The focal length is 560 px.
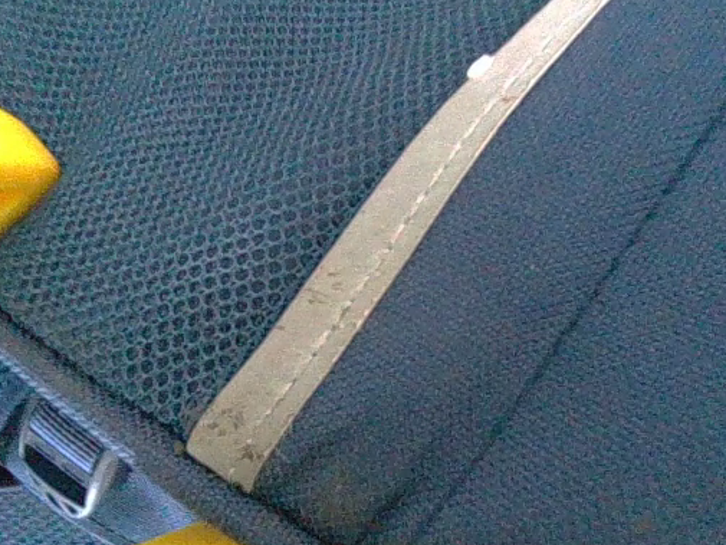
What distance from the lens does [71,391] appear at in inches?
3.10

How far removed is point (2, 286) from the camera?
8.3 cm

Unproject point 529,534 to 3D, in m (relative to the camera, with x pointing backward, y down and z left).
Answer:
(-0.066, 0.032, -0.020)

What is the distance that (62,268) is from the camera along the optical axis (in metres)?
0.09

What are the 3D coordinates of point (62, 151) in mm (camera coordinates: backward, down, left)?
(-97, -21, 52)

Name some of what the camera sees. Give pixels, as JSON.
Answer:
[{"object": "grey strap buckle", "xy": [63, 456]}]

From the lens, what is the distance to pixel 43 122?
0.10m

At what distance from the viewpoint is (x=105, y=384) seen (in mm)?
80

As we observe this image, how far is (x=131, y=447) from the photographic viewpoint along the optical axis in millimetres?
75

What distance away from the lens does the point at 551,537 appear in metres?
0.07

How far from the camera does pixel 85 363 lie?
81 mm
